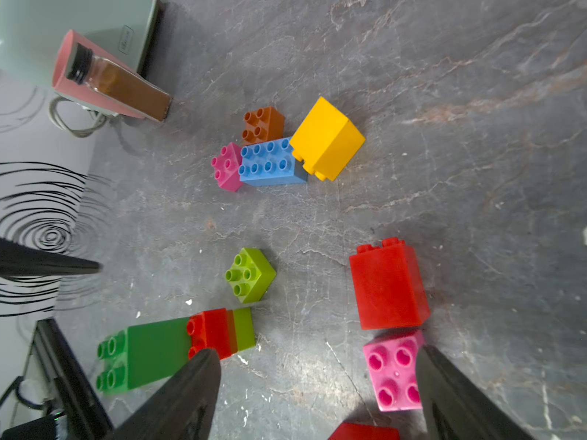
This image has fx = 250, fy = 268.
- If this image were projected onto a thin translucent screen, which side of the pink lego brick located at 391,353 would the blue brick located at 269,165 seem to be on, right or left, to someone standing behind the screen?
- right
- Would a small move of the gripper to the camera's right take it farther from the pink lego brick located at 391,353?
- no
- If you scatter-plot the objects' pixel coordinates on matplotlib's default y-up axes without inverting them, which of the pink lego brick located at 391,353 or the blue brick located at 269,165 is plotted lower?
- the blue brick
- If someone viewed this photo upside down, would the yellow brick located at 327,139 look higher than the pink lego brick located at 391,353 to them?
- no
- If the blue brick located at 269,165 slid straight toward the gripper, which way would it move across this image, left or right?
- right
